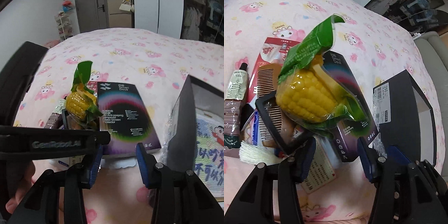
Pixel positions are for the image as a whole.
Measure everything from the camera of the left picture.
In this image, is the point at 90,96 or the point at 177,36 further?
the point at 177,36

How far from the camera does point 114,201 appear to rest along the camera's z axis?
133 mm

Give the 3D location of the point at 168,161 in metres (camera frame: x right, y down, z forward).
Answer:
(0.090, 0.080, 0.139)

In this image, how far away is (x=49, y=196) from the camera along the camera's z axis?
45 mm

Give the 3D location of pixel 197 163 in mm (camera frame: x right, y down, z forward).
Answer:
(141, 85, 118)

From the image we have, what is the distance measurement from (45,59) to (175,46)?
0.899m

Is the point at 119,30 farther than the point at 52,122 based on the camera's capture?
Yes

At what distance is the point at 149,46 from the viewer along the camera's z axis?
0.507m

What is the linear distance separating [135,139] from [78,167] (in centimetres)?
11.5

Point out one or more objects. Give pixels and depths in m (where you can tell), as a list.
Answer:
- black shoe box [180,120]: 0.150 m
- cartoon cloth [213,146]
- corn [77,105]: 0.161 m

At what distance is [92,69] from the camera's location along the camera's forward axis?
0.365m

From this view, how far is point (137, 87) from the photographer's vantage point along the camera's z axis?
284mm

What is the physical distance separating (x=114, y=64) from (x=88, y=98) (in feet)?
0.895

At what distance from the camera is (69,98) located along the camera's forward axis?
0.543ft

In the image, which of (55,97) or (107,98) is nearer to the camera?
(107,98)

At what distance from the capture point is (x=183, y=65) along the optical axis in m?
0.372

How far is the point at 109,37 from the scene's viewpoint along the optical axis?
663 mm

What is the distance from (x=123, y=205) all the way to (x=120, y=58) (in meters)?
0.468
